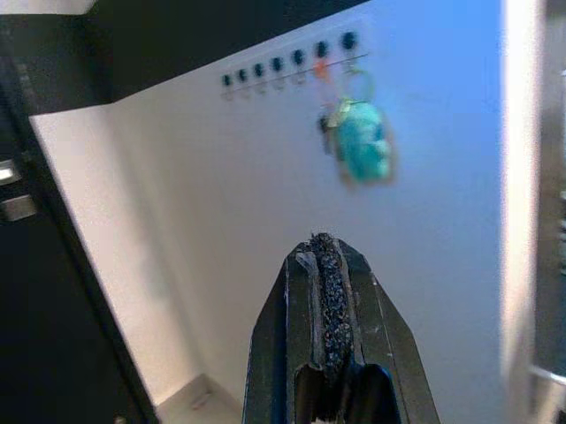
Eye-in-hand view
depth of pixel x=65, y=223 relative to pixel x=325, y=63, how much more
Give it in cm. Tell me briefly.
37.4 centimetres, approximately.

Do you think the teal plush keychain or pixel x=75, y=17 is closer to the camera? Answer in a sentence.
The teal plush keychain is closer to the camera.

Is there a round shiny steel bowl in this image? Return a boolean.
false

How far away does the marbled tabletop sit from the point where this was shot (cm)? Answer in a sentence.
The camera can't see the marbled tabletop from here.

